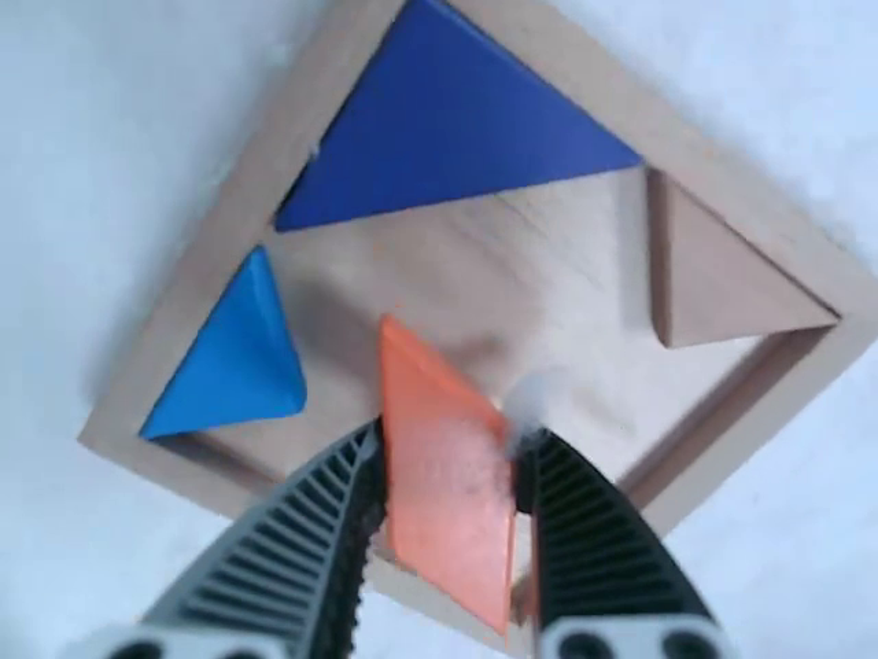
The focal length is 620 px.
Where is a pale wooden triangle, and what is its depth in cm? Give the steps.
Location: (707, 268)
Edge pixels: (663, 343), (746, 241)
Span in the image = sqrt((746 - 663)^2 + (343 - 241)^2) = 132 px
Physical span ≈ 2.5 cm
Depth = focal length * physical span / span in the image = 620 * 2.5 / 132 = 11.7 cm
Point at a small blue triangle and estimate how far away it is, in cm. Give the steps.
Location: (235, 350)
Edge pixels: (196, 338), (304, 403)
Span in the image = sqrt((304 - 196)^2 + (403 - 338)^2) = 126 px
Physical span ≈ 2.5 cm
Depth = focal length * physical span / span in the image = 620 * 2.5 / 126 = 12.3 cm
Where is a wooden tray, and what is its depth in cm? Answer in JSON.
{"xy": [235, 234], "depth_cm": 11.6}
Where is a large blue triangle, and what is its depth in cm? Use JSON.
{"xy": [453, 124], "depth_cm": 10.9}
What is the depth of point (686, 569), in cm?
16.2
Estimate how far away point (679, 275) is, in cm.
12.3
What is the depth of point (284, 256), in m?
0.122
